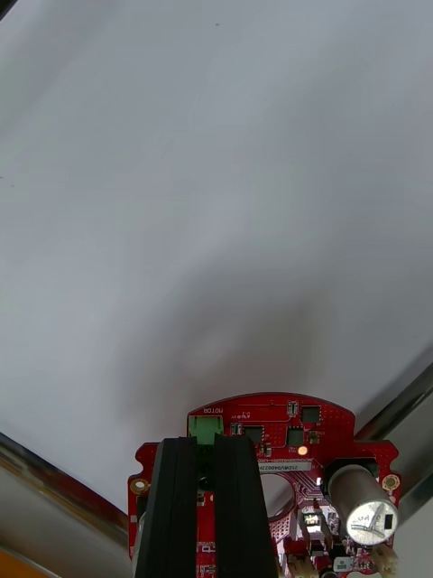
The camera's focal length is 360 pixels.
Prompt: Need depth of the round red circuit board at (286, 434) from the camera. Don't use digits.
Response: five inches

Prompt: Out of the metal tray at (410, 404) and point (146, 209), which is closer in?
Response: point (146, 209)

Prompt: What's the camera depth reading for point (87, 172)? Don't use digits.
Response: five inches

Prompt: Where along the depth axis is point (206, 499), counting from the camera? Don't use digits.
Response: four inches

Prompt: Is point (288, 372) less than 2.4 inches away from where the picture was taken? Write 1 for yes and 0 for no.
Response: 0

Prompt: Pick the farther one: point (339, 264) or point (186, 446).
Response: point (339, 264)

